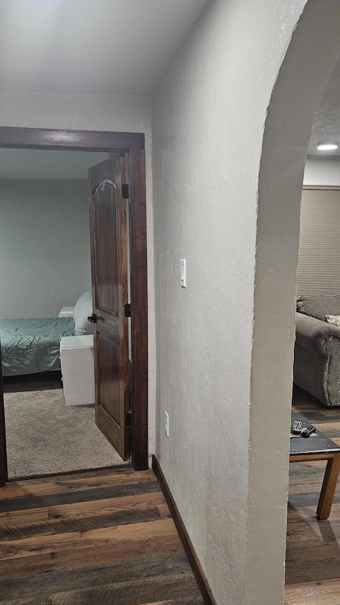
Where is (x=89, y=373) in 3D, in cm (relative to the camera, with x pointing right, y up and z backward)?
(-71, -63, -455)

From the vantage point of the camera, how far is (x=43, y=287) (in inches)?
281

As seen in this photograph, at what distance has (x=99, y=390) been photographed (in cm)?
393

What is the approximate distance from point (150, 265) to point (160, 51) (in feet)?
4.01

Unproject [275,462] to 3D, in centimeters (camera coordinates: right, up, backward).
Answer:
(32, -49, -156)

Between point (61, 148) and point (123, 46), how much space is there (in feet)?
3.00

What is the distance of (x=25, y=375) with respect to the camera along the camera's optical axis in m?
5.42

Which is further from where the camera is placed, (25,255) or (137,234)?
(25,255)

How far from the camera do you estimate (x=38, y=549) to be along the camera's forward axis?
244 centimetres

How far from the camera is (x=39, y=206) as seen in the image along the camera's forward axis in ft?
22.9

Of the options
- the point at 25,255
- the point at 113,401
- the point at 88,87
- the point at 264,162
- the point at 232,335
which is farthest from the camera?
the point at 25,255

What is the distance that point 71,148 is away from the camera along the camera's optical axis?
3.07 meters

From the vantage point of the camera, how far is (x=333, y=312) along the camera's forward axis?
508 centimetres

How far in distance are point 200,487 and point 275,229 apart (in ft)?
3.88

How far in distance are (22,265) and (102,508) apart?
4.82 m

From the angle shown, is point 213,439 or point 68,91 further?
point 68,91

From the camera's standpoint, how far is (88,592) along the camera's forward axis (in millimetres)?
2113

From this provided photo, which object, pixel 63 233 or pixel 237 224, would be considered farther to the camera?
pixel 63 233

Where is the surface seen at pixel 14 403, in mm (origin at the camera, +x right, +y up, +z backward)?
(-1390, -909, -4637)

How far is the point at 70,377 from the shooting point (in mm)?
4514

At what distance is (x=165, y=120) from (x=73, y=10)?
86cm

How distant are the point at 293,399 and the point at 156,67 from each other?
3219mm

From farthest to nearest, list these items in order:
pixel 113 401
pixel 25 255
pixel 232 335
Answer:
1. pixel 25 255
2. pixel 113 401
3. pixel 232 335
